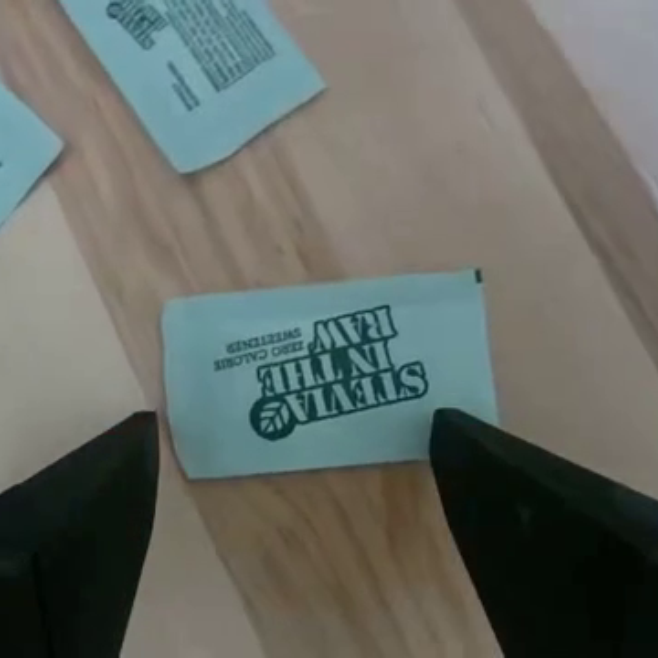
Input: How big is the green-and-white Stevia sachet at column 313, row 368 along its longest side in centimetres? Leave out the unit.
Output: 6.3
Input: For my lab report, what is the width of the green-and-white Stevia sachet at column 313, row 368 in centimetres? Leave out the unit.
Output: 3.5
